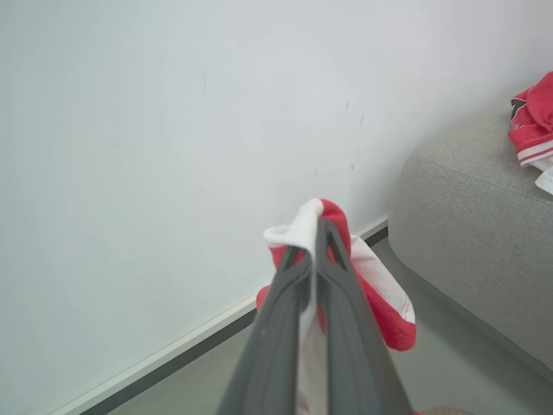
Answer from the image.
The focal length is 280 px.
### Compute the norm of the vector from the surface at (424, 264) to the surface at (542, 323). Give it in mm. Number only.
176

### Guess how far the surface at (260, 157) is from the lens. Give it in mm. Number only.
462

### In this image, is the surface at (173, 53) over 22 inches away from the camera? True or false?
False.

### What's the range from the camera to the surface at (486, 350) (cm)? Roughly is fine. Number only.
45

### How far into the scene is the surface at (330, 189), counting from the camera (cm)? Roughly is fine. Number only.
56

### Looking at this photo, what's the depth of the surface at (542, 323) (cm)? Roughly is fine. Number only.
29

